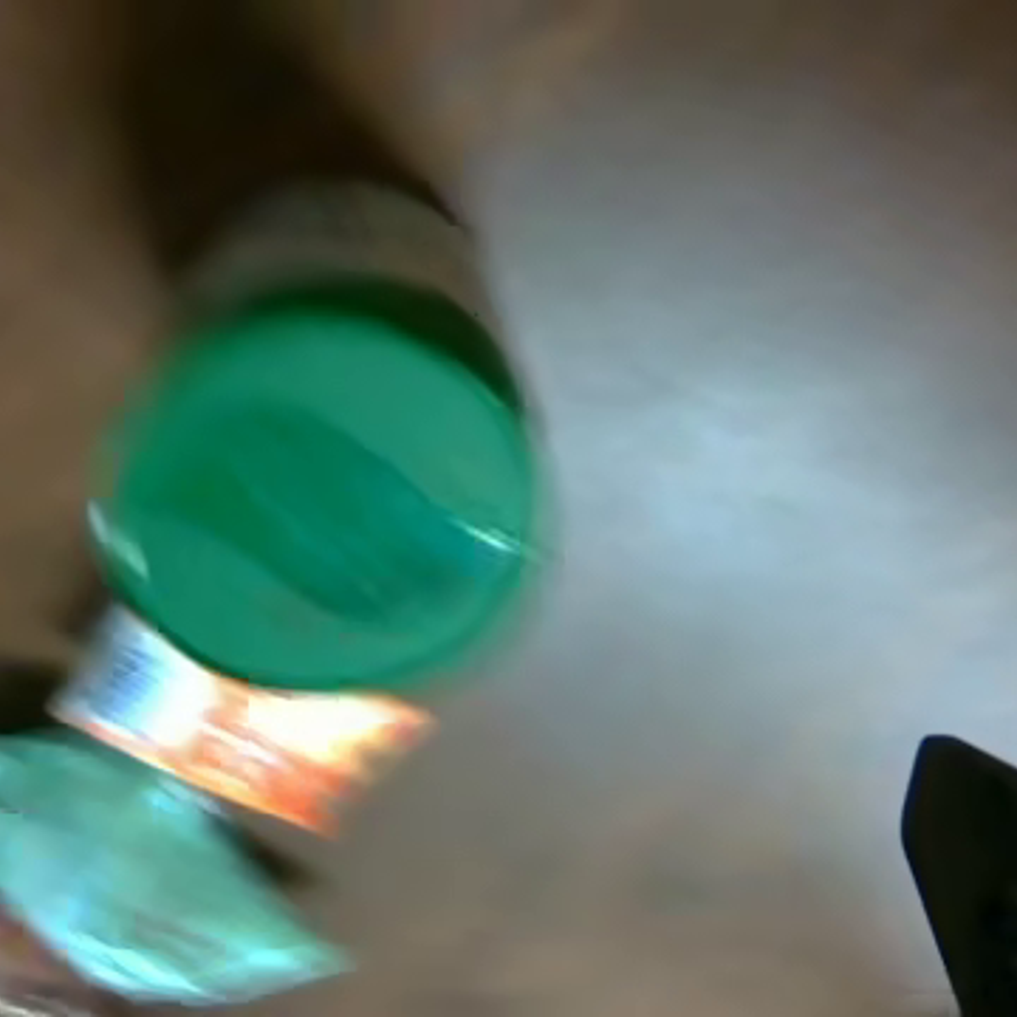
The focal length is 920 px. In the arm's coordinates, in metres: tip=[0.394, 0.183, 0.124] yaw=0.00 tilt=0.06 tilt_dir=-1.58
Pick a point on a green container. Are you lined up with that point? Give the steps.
Green container: pixel (320, 498)
Where the gripper would land: (422, 616)
Gap right in the image ≈ -0.014 m
Gap up in the image ≈ 0.018 m
Image right, in the arm's axes = (cos(yaw), sin(yaw)) = (cos(0.00), sin(0.00)) = (1.000, 0.000)
Image up, in the arm's axes = (-sin(yaw), cos(yaw)) = (0.000, 1.000)
Move = gap right × image right + gap up × image up = -0.014 × (1.000, 0.000) + 0.018 × (0.000, 1.000) = (-0.014, 0.018) m
Goal = tip + move = (0.394, 0.183) + (-0.014, 0.018) = (0.380, 0.201) m
Distance to move = √((-0.014)² + 0.018²) = 0.023 m
Lined up (within 0.02 m)? 0.023 ≥ 0.02, so no
